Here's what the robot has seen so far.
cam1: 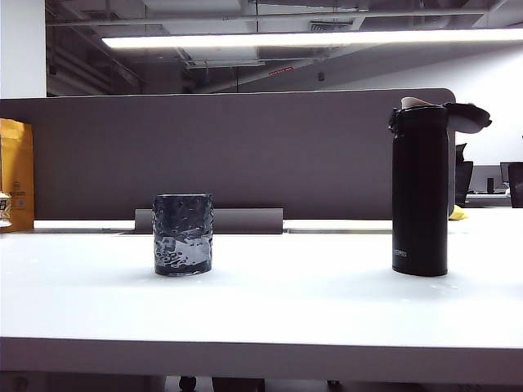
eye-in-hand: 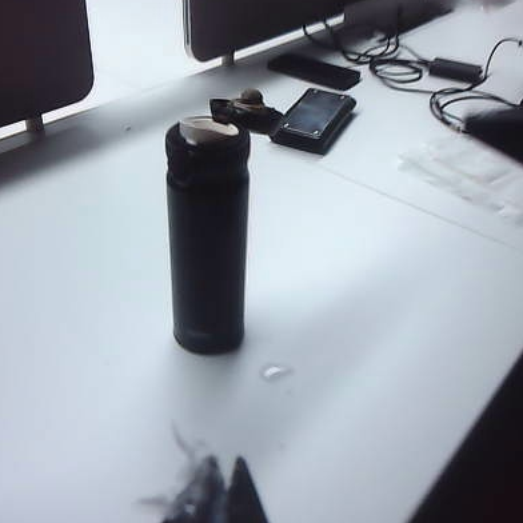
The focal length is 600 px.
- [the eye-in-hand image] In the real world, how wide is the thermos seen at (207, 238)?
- The breadth of the thermos seen at (207, 238) is about 6.0 centimeters.
